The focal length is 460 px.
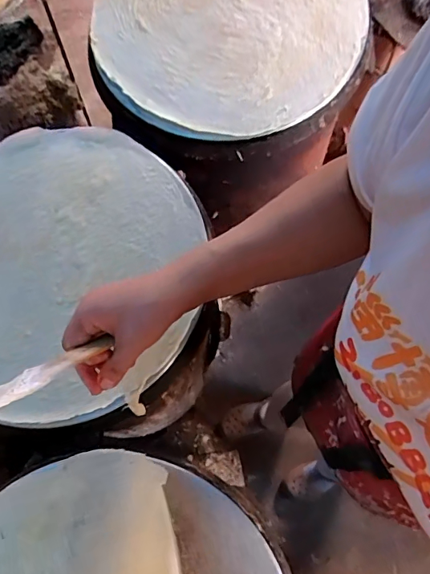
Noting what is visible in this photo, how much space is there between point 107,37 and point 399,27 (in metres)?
0.48

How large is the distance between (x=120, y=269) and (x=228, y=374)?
852 mm

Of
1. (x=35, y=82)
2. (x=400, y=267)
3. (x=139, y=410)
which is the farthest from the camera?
(x=35, y=82)

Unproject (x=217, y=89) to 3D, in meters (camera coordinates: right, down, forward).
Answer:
(0.000, -0.252, 0.678)

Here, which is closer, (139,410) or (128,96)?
(139,410)

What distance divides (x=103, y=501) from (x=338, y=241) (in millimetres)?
339

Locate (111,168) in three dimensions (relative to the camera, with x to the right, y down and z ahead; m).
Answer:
(-0.131, -0.137, 0.598)

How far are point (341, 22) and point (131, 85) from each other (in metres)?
0.29

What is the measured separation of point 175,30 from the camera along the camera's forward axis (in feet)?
2.34

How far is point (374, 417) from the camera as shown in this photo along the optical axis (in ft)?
1.06

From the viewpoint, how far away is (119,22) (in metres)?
0.72

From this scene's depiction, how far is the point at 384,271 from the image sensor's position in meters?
0.31

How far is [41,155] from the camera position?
60.5 centimetres

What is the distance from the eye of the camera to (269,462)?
129.1cm

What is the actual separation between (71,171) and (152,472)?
1.267ft

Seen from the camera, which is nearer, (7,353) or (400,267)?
(400,267)

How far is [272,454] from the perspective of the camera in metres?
1.30

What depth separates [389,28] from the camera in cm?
87.5

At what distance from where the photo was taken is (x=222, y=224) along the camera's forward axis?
84.2cm

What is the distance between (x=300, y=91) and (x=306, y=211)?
328mm

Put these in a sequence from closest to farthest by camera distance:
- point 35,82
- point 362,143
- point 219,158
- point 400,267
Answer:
point 400,267 < point 362,143 < point 219,158 < point 35,82

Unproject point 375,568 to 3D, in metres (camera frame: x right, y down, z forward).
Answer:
(0.448, 0.792, 1.176)

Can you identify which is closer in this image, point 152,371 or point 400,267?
point 400,267
